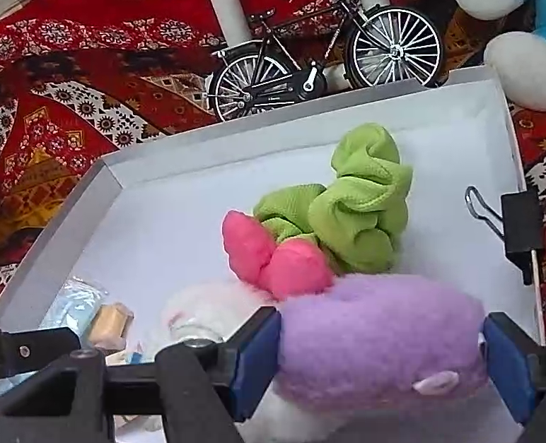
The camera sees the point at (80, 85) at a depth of 436 millimetres.
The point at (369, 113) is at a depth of 317 millimetres.
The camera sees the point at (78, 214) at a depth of 374 millimetres.
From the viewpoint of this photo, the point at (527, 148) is 261 millimetres away.
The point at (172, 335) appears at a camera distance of 196 millimetres.
